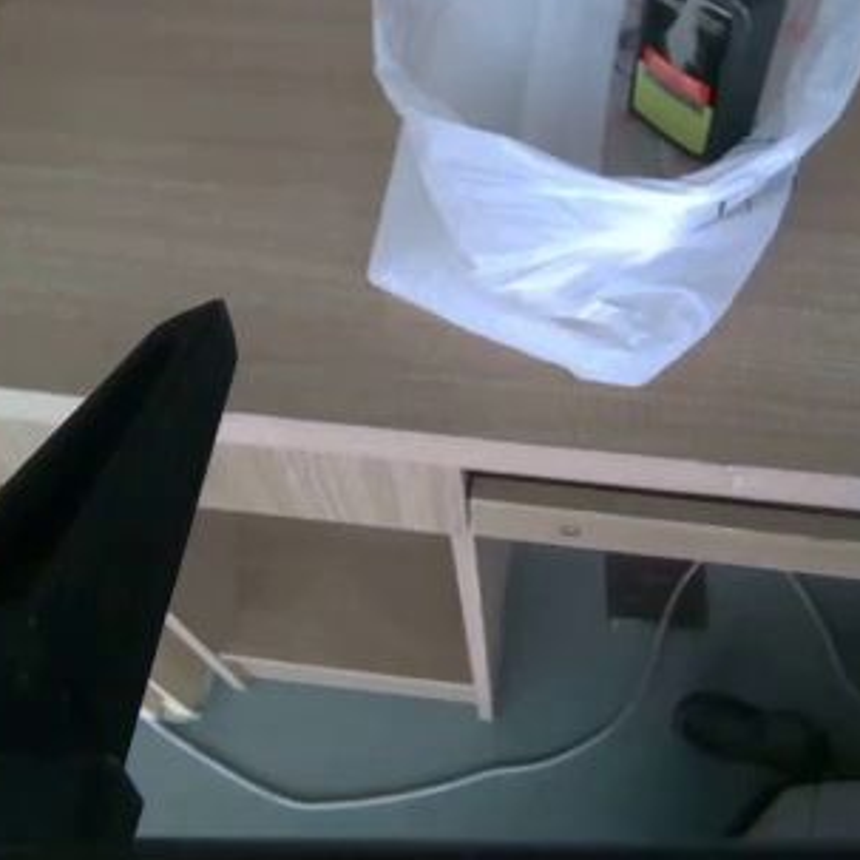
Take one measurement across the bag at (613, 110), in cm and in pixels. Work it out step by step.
Physical size ≈ 18.0 cm
Edge pixels: (394, 108), (840, 113)
Apparent size = sqrt((840 - 394)^2 + (113 - 108)^2) = 446 px
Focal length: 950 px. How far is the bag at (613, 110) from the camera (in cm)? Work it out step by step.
Distance from the camera = focal length * physical size / apparent size = 950 * 18.0 / 446 = 38.3 cm
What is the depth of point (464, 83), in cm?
46.8
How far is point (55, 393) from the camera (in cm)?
40.7
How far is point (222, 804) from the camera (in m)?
0.948
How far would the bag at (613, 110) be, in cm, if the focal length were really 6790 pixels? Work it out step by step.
Distance from the camera = focal length * physical size / apparent size = 6790 * 18.0 / 446 = 274.0 cm
